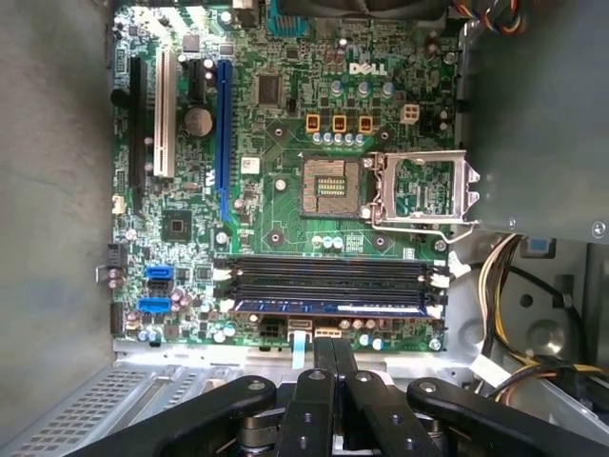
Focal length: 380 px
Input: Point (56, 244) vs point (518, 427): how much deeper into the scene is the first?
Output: 5.2 inches behind.
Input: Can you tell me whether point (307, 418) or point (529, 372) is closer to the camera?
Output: Point (307, 418), it seems.
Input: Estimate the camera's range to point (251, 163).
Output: Looks like 10.5 inches.
